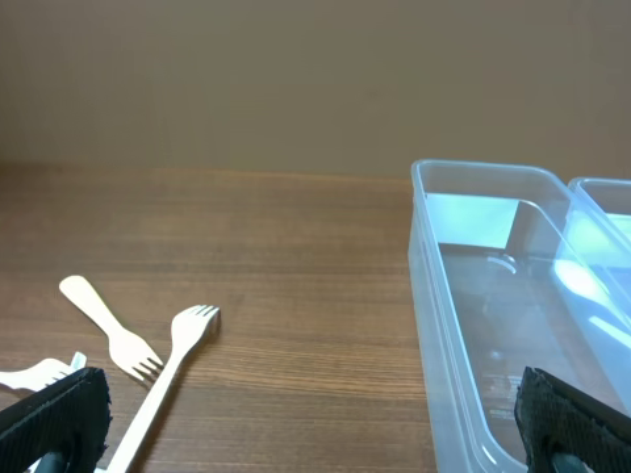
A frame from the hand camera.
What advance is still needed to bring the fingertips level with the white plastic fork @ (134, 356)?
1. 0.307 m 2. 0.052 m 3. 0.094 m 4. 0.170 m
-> 4
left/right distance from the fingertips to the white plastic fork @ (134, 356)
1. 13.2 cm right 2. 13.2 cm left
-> 2
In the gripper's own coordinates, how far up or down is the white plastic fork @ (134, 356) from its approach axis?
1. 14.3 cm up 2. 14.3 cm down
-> 2
